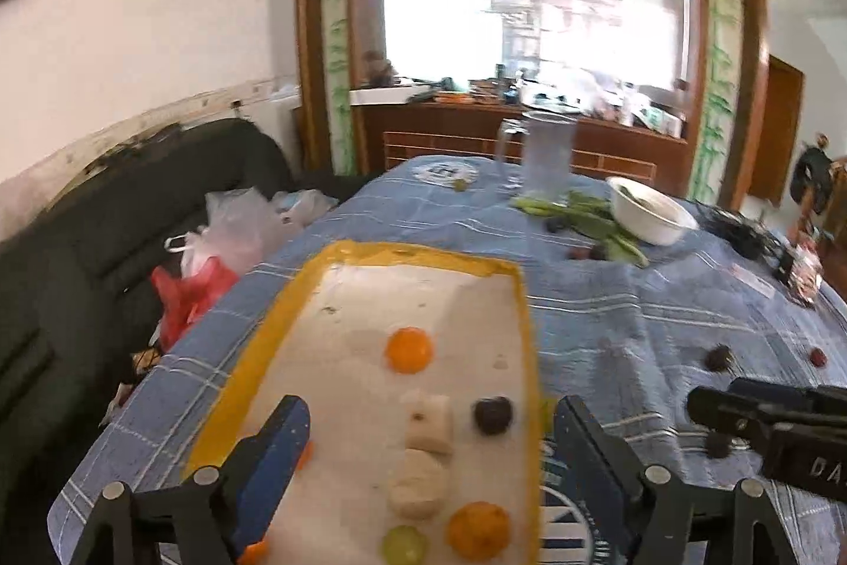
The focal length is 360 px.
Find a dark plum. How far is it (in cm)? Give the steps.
Pixel: (493, 415)
Edges: (473, 419), (514, 413)
Apparent size = sqrt((514 - 473)**2 + (419 - 413)**2) = 41 px
Real size ~ 2.7 cm
Distance from the camera = focal length * real size / apparent size = 360 * 2.7 / 41 = 23.7 cm
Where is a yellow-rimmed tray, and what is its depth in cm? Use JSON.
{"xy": [257, 351], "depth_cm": 23.7}
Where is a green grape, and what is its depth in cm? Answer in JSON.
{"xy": [402, 548], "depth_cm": 15.1}
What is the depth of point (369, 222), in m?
0.479
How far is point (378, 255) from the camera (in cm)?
34.8
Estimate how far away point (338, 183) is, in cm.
131.0
